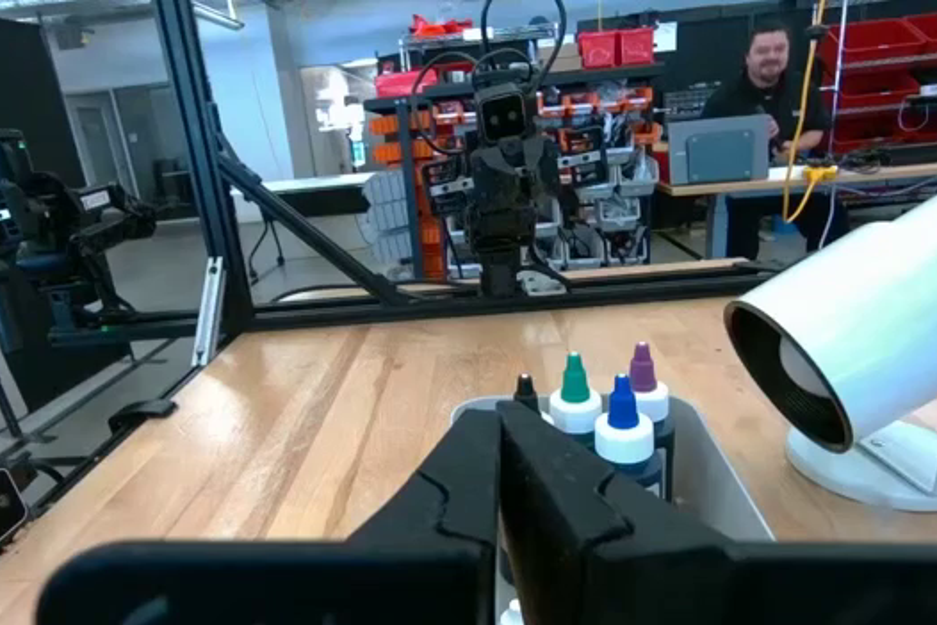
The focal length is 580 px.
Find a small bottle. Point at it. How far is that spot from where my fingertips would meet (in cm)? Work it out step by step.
Where the fingertips would meet: at (497, 425), depth ≈ 10.9 cm
Small bottle: at (624, 428), depth ≈ 29.0 cm
Ahead = object depth − fingertip depth = 29.0 − 10.9 = 18.1 cm
Right of the fingertips ≈ 8.0 cm
Down from the fingertips ≈ 3.2 cm
Total distance = √(ahead² + right² + down²) = √(18.1² + 8.0² + 3.2²) = 20.0 cm
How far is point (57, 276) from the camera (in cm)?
75.6
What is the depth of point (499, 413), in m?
0.100
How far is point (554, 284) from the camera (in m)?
0.761
